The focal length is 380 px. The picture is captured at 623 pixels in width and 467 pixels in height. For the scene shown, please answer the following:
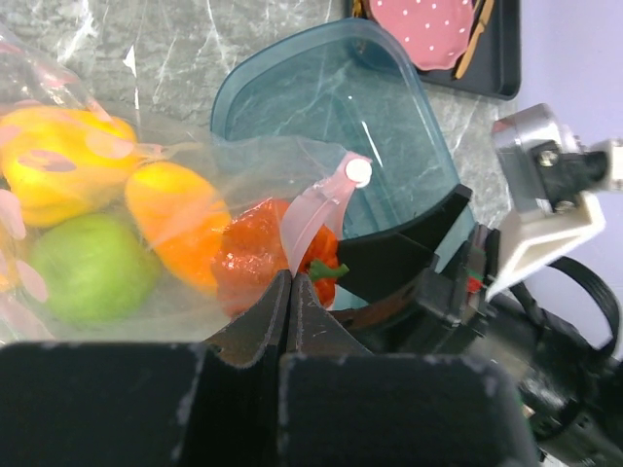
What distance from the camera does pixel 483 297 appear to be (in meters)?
0.153

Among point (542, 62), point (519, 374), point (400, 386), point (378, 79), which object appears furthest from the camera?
point (542, 62)

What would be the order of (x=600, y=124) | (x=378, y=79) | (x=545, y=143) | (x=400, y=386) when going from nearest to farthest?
(x=400, y=386) < (x=545, y=143) < (x=378, y=79) < (x=600, y=124)

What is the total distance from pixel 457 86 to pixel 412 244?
0.419 m

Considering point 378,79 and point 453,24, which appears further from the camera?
point 453,24

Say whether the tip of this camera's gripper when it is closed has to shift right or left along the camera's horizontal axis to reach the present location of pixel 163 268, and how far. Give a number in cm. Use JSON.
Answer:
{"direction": "left", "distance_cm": 9.7}

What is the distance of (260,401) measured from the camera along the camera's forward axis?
0.053 meters

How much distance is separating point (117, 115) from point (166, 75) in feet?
0.201

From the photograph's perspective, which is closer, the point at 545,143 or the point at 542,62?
the point at 545,143

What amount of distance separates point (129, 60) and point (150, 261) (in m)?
0.200

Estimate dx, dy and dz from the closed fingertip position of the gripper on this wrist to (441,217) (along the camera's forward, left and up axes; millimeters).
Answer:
(73, -82, 29)

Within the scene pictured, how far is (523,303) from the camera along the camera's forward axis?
0.588 ft

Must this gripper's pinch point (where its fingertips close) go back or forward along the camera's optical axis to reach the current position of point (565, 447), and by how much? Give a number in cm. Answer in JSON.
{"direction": "forward", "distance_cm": 1.9}

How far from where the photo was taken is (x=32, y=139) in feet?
0.850

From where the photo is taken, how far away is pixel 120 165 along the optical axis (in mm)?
270

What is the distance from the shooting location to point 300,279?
132 millimetres

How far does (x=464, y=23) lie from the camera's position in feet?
1.770

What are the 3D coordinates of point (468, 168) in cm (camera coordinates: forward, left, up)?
(58.3, -24.4, 10.3)

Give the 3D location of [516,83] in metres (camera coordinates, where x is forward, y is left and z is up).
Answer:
(0.608, -0.333, 0.247)

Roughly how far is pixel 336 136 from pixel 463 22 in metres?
0.277

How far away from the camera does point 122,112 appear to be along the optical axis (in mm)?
340

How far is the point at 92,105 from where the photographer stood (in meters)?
0.310

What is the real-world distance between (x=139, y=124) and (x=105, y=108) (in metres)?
0.030

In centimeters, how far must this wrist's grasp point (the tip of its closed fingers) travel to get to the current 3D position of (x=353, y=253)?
10.4

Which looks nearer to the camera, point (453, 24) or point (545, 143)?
point (545, 143)

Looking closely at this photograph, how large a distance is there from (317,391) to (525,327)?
17.7 centimetres

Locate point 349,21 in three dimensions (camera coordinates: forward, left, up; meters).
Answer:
(0.367, -0.039, 0.208)
